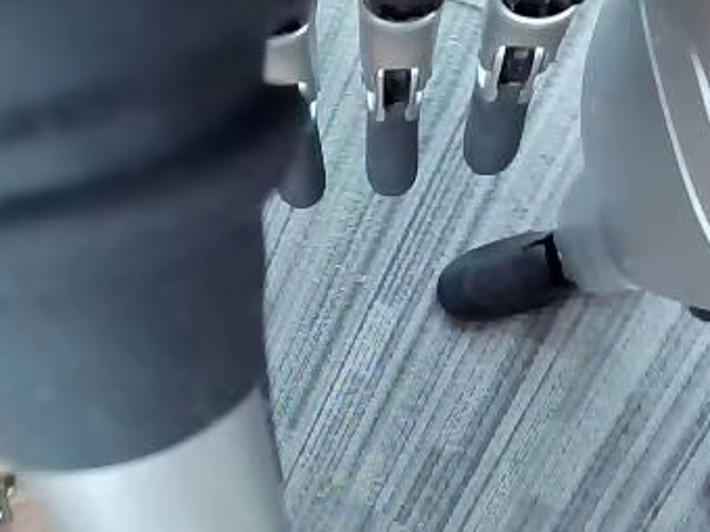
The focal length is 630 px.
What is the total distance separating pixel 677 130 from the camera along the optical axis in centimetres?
15.3

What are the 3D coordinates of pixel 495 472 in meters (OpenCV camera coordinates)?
(0.131, 0.194, 0.582)

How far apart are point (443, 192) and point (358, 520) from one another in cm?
33.2

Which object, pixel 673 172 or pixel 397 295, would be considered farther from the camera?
pixel 397 295

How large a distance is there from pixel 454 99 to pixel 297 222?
18.5 cm

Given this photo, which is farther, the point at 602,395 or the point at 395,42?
the point at 602,395

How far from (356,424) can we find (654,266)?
0.43m

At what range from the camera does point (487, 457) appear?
585mm

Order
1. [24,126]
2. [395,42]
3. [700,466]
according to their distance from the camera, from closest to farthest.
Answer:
[24,126], [395,42], [700,466]

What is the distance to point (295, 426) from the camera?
0.64 m

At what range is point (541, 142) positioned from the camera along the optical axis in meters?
0.59

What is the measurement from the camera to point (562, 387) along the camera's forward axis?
1.876 ft

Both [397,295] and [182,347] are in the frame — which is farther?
[397,295]

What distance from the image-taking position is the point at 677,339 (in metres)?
0.55

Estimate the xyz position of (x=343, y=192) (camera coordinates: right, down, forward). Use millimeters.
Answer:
(-13, -70, 631)

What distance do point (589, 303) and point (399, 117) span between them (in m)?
0.45

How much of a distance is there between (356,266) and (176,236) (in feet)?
1.93

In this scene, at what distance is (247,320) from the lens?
0.145 ft

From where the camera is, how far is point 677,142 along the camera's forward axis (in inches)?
6.14

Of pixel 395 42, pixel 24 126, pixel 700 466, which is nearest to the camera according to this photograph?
pixel 24 126

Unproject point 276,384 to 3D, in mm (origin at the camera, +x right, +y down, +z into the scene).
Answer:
(-82, 123, 643)

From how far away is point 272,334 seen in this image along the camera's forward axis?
644mm

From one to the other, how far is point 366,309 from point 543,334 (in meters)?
0.17
